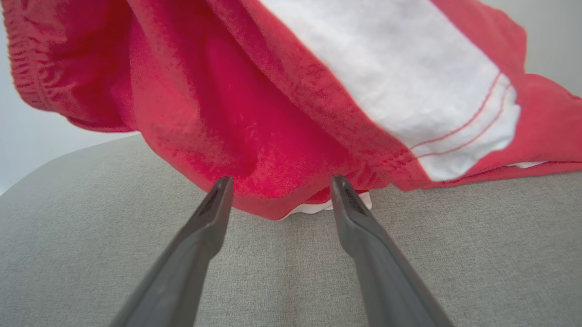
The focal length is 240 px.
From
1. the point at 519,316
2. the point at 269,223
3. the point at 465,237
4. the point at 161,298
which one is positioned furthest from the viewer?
the point at 269,223

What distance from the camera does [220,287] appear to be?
0.192m

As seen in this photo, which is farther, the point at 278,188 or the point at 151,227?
the point at 151,227

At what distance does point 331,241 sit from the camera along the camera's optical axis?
0.659 feet

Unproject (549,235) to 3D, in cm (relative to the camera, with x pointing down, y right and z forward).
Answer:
(5.2, 18.6, 16.5)

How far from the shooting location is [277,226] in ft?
0.729

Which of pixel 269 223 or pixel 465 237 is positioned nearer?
pixel 465 237

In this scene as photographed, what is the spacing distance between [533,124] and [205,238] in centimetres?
27.8

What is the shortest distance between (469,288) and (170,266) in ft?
0.603

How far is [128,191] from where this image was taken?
320mm

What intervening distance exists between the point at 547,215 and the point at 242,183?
229mm

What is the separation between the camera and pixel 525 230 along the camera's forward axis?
0.172m

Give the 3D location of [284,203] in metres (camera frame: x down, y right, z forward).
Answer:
(0.028, -0.005, 0.173)

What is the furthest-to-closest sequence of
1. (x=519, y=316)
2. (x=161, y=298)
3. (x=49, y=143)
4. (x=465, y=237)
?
(x=49, y=143)
(x=465, y=237)
(x=519, y=316)
(x=161, y=298)

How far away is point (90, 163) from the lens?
0.447 m

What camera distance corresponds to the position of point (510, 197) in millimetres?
193

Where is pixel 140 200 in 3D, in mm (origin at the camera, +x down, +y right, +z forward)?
(45, -187, 298)

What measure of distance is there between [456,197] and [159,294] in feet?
0.742

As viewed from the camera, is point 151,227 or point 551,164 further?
point 151,227

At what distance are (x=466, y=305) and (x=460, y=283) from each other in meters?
0.015

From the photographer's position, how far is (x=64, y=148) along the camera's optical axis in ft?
2.556

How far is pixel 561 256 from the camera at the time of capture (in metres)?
0.153

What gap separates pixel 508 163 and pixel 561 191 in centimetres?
4.7
